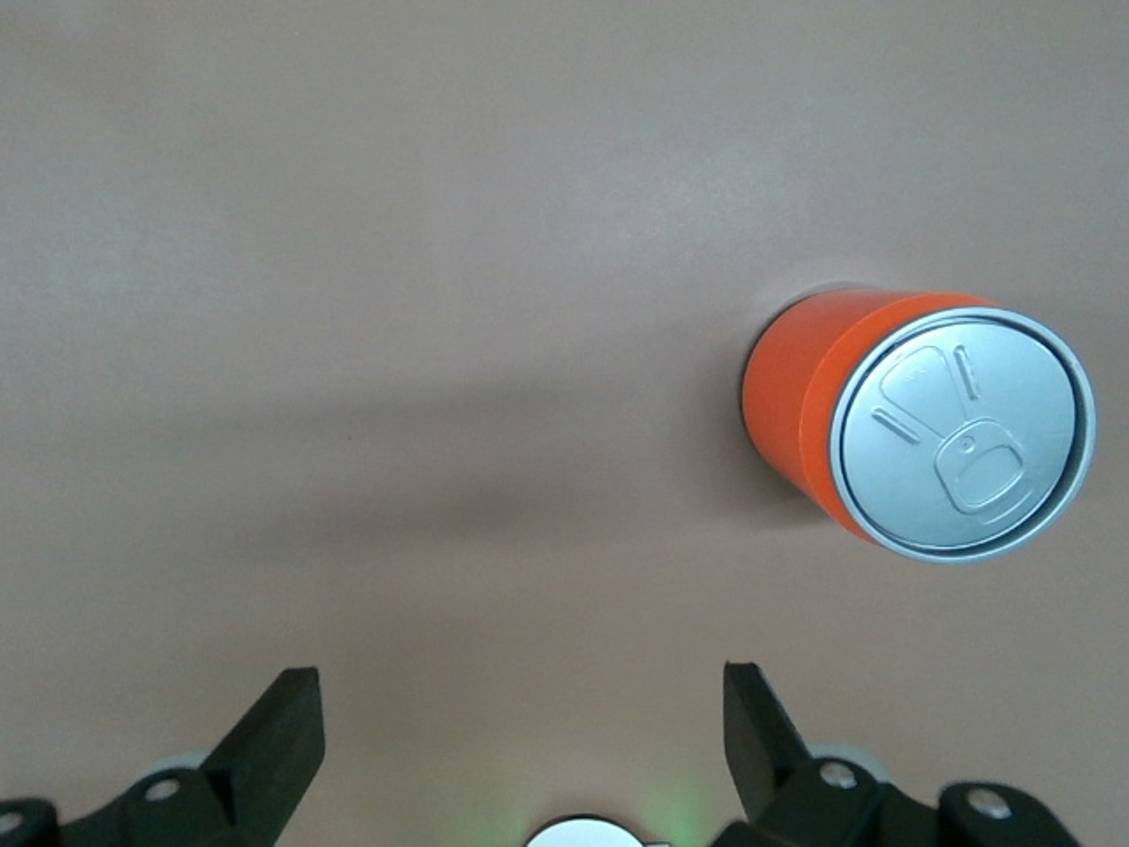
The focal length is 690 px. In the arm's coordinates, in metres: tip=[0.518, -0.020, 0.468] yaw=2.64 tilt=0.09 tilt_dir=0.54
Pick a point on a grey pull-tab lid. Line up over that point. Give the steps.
Grey pull-tab lid: at (962, 427)
Going straight down, the gripper lands at: (574, 393)
Gap right in the picture ≈ 0.248 m
Gap up in the picture ≈ 0.006 m (measured parallel to the ground, though from here the point appears below the landing spot)
Picture right, in the arm's axes = (cos(yaw), sin(yaw)) = (cos(2.64), sin(2.64)) = (-0.877, 0.481)
Picture up, in the arm's axes = (-sin(yaw), cos(yaw)) = (-0.481, -0.877)
Move = gap right * picture right + gap up * picture up = 0.248 * (-0.877, 0.481) + 0.006 * (-0.481, -0.877) = (-0.220, 0.114) m
Goal = tip + move = (0.518, -0.020) + (-0.220, 0.114) = (0.298, 0.094) m
Distance to move = sqrt((-0.220)^2 + 0.114^2) = 0.248 m
Lined up to begin with (within 0.02 m)? 0.248 >= 0.02, so no
